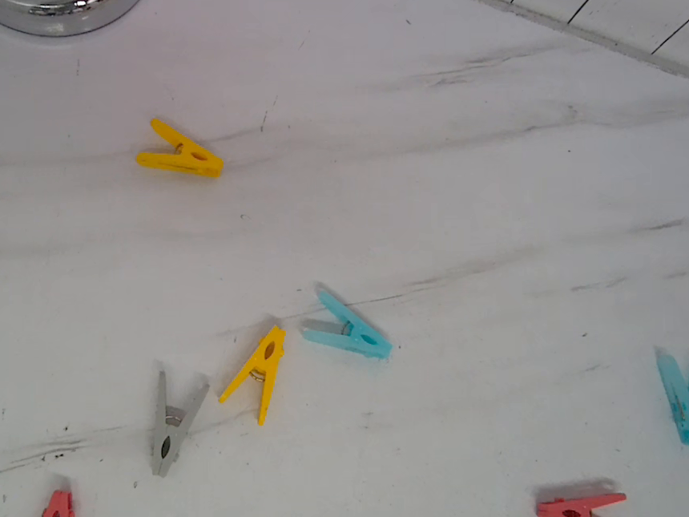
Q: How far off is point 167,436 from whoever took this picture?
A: 29.3 centimetres
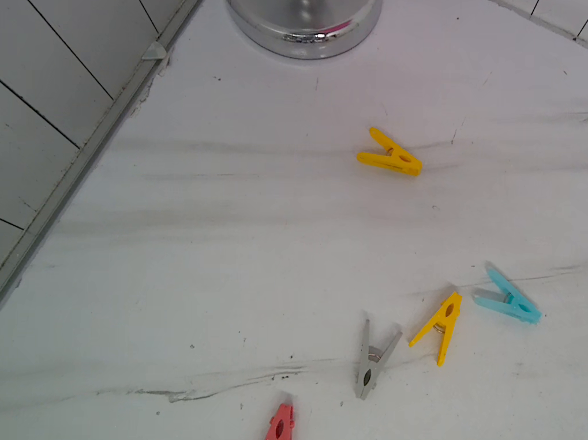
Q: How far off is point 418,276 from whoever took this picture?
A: 30.7 centimetres
